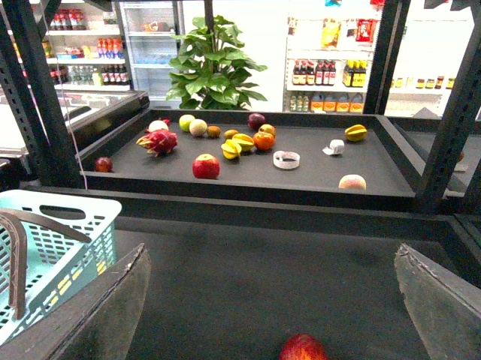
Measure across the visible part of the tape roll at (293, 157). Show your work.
True span ≈ 9.5 cm
Edges: (273, 160), (299, 160)
Span in pixels = 299 − 273 = 26 px
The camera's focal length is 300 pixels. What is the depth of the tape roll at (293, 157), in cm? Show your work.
Distance = focal length × true span ÷ span in pixels = 300 × 9.5 ÷ 26 = 109.6 cm
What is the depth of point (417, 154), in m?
1.029
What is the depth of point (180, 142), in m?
1.328
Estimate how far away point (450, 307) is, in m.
0.075
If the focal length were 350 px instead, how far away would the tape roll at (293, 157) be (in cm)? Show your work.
Distance = focal length × true span ÷ span in pixels = 350 × 9.5 ÷ 26 = 127.9 cm
